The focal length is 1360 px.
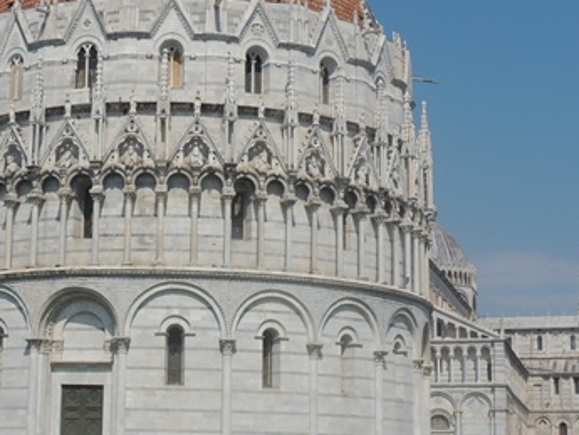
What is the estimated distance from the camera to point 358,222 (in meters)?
62.3

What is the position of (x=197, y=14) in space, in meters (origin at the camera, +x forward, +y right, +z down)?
(61.09, -4.16, -9.13)

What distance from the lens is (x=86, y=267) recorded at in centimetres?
5755

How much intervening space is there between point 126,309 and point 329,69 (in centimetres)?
1521

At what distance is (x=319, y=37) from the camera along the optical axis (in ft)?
206

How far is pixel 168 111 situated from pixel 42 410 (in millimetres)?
13995

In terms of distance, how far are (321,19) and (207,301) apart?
582 inches

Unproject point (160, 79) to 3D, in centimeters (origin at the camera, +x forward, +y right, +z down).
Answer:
(5950, -568, -604)

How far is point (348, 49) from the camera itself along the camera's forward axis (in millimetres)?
63971

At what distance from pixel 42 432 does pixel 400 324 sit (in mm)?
17777

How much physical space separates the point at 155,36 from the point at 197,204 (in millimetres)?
8048

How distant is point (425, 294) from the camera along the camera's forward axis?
6760 centimetres

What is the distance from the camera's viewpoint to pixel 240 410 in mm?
57602

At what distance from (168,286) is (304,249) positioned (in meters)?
6.42

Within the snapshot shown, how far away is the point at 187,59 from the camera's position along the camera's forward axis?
60.3 m

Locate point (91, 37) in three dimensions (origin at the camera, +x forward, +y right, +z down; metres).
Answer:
(60.73, -8.90, -8.07)

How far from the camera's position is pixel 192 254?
57708mm

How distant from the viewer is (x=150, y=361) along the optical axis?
57198 mm
